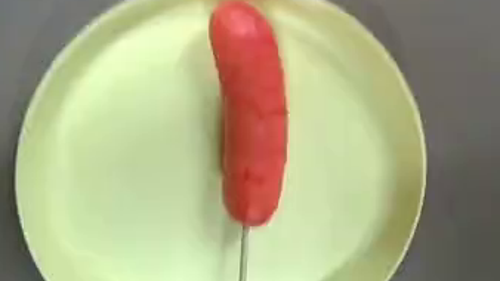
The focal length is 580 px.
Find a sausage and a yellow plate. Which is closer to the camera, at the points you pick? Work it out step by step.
Sausage: at (249, 130), depth ~ 23.9 cm
Yellow plate: at (120, 234), depth ~ 27.2 cm
Compare the depths: 23.9 < 27.2
Closer: sausage
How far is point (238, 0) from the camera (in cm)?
24.5
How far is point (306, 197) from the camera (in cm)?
28.0
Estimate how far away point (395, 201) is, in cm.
27.9
